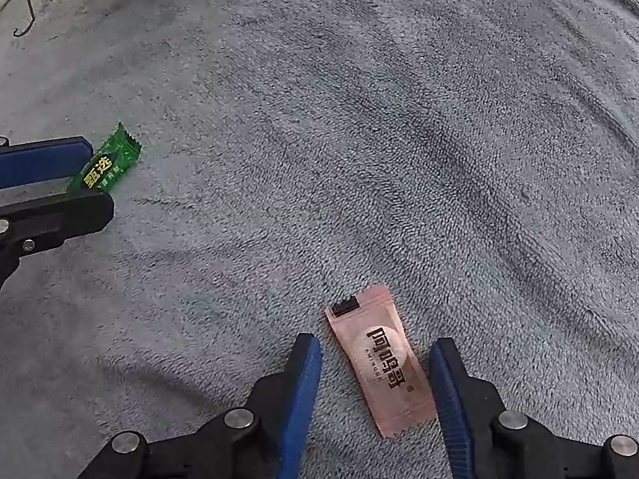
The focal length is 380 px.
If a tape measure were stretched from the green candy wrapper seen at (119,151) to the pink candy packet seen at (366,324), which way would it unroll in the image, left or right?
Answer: Right.
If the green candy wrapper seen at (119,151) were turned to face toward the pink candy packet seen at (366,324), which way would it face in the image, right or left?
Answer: Right.
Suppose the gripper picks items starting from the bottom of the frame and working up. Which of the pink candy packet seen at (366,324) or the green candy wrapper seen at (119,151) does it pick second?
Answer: The green candy wrapper.
